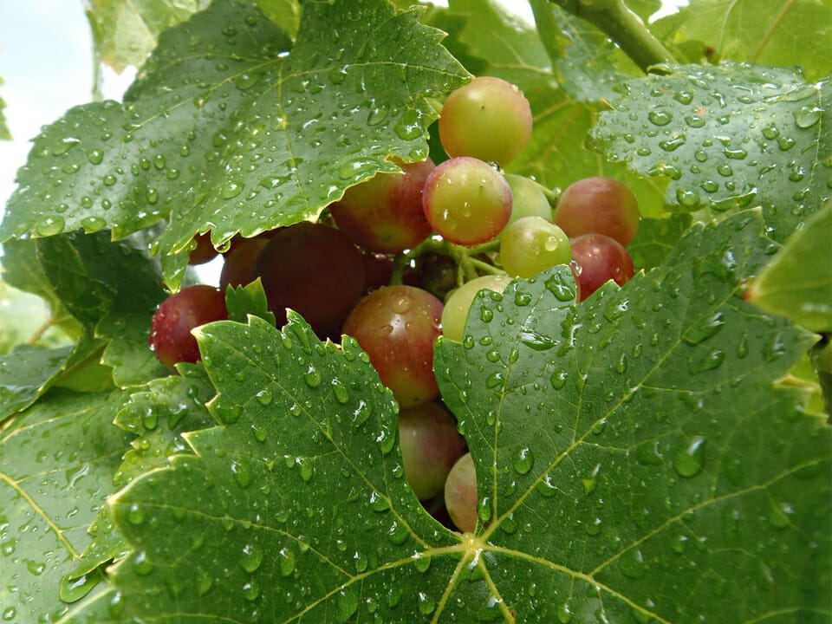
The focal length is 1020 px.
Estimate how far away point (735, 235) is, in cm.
14.9
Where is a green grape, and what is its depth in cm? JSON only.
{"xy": [486, 120], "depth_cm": 19.0}
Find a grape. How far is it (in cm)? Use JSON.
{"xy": [399, 339], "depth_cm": 17.5}
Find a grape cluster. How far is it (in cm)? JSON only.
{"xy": [424, 268], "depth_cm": 19.6}
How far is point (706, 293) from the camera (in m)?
0.148
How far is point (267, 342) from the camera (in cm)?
15.8
